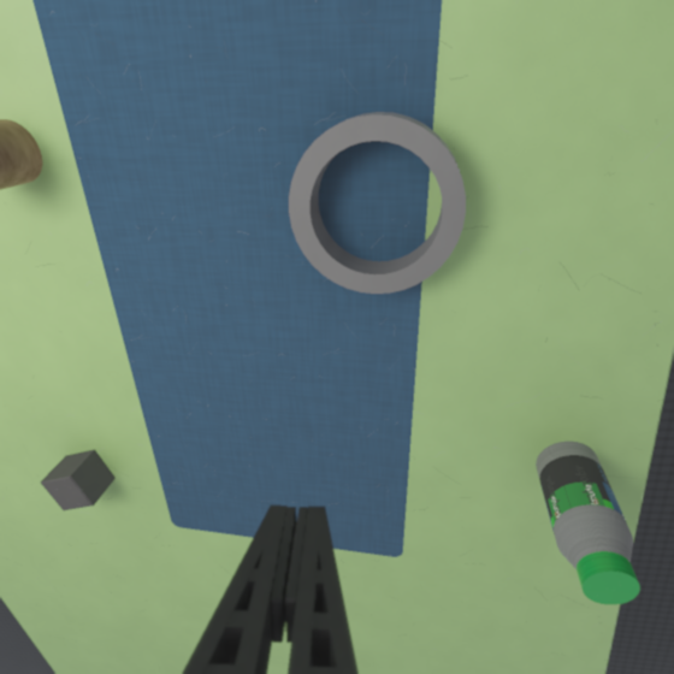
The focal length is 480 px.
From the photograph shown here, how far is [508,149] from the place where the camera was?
0.267 meters

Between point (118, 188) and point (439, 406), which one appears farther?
point (439, 406)

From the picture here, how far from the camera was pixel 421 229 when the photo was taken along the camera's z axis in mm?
296

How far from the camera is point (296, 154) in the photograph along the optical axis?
288 mm

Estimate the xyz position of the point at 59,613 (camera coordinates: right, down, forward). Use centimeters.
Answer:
(-35.3, 35.1, 60.5)

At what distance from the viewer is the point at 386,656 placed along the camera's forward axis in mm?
525

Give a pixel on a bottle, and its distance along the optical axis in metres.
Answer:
(587,521), 0.291 metres

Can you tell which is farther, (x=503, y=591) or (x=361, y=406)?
(x=503, y=591)

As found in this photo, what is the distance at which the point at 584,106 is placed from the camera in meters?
0.251

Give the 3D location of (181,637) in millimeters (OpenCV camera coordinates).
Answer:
(-191, 367, 581)

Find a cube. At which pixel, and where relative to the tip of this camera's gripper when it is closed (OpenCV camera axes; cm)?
[78,480], offset (-21.9, 8.2, 30.6)

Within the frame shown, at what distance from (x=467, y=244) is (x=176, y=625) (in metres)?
0.559

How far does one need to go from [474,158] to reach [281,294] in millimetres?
152

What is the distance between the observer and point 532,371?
0.330m

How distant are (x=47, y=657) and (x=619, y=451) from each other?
78.6 centimetres

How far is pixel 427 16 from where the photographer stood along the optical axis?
244mm

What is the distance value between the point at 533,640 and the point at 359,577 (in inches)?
7.21

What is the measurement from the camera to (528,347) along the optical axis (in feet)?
1.055

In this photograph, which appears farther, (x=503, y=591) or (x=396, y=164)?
(x=503, y=591)
